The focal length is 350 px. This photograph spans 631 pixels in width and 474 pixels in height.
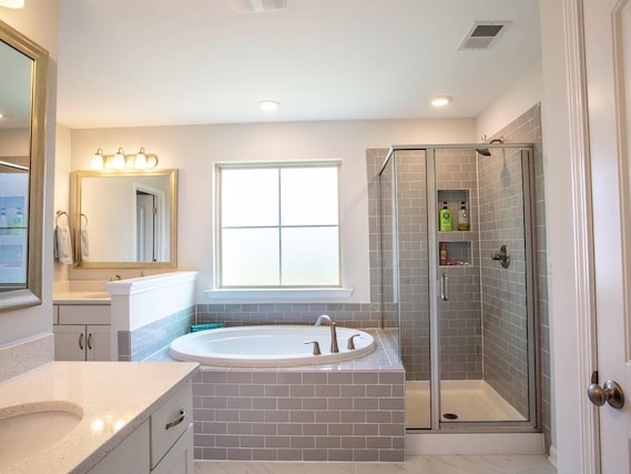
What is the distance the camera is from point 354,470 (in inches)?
81.8

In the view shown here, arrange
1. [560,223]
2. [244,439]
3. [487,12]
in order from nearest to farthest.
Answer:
1. [560,223]
2. [487,12]
3. [244,439]

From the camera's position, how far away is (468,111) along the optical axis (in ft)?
10.1

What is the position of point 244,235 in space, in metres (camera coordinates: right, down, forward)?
(-0.70, -0.01, 3.50)

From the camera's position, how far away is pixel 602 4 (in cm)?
88

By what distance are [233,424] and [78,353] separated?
1.35 m

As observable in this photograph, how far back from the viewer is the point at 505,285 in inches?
106

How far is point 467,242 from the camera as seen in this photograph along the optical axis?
2.95 m

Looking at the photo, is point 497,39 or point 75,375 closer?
point 75,375

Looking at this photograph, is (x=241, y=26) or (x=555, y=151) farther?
(x=241, y=26)

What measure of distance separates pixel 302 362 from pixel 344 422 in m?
0.44

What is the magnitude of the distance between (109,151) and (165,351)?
2056 mm

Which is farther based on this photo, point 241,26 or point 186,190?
point 186,190

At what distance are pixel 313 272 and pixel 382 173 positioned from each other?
1.16 metres

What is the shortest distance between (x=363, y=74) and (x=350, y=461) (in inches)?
99.7

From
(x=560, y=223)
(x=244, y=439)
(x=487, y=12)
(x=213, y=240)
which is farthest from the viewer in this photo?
(x=213, y=240)

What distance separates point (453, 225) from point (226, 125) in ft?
7.57

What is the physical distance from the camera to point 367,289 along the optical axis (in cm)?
328

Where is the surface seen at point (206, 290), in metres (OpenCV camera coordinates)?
(-1.03, 0.51, 3.36)

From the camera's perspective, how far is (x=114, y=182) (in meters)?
3.47

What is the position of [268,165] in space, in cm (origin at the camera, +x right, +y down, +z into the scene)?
(-46, -71, 348)

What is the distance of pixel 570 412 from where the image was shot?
1.02 metres

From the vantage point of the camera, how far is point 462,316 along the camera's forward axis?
115 inches
